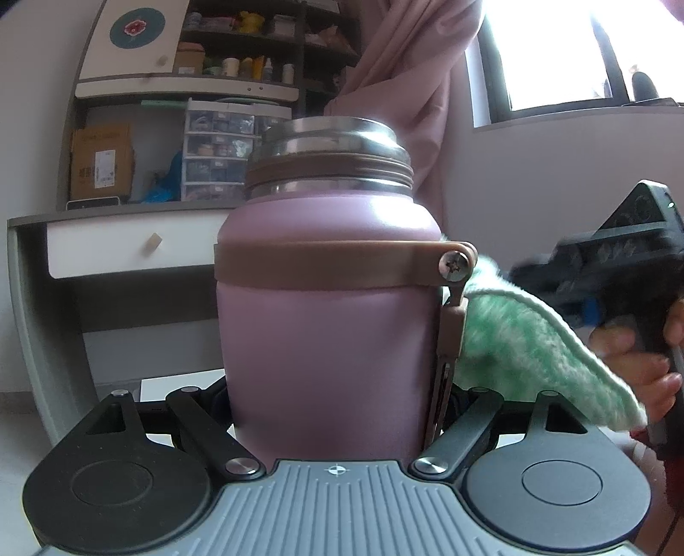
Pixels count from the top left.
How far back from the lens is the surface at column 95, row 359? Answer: 99.0cm, roughly.
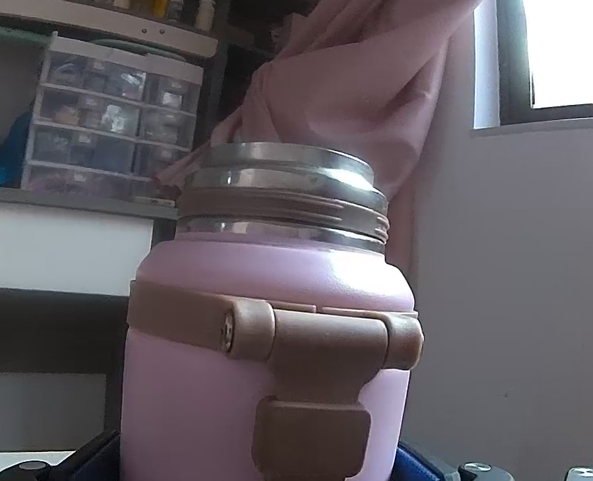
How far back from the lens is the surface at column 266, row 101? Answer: 106.6cm, roughly.
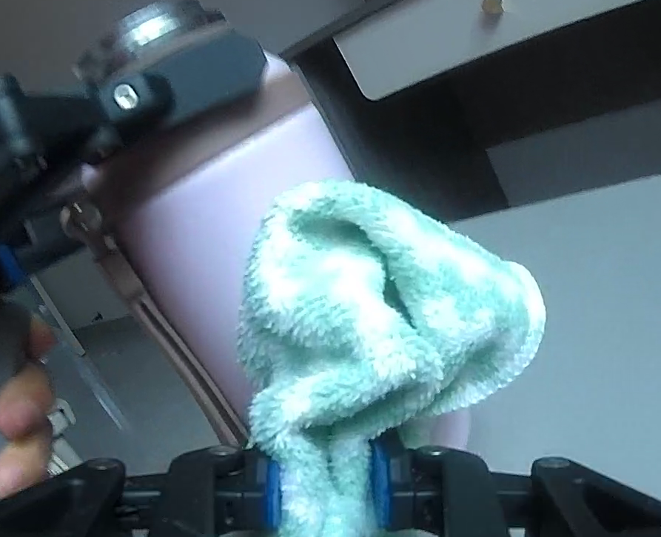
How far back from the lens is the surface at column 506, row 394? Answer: 22.7cm, roughly.
